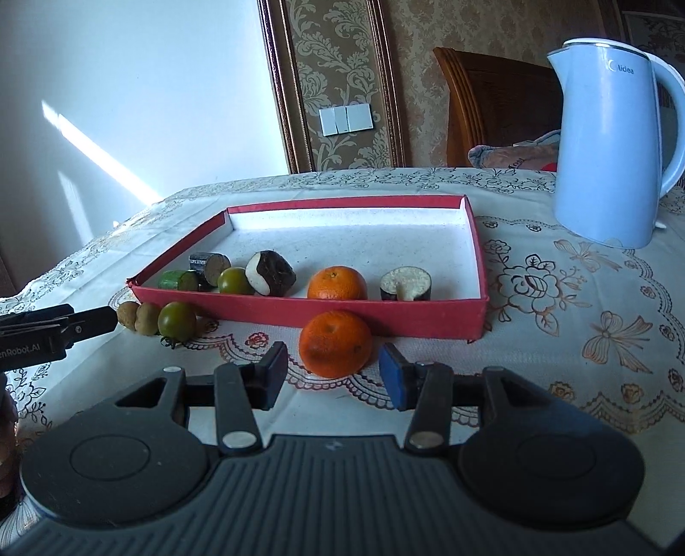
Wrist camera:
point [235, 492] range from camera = 1.6 inches
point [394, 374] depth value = 3.9 inches
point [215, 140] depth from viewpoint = 35.8 inches
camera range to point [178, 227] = 20.6 inches
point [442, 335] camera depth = 7.8 inches
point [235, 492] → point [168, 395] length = 1.5 inches
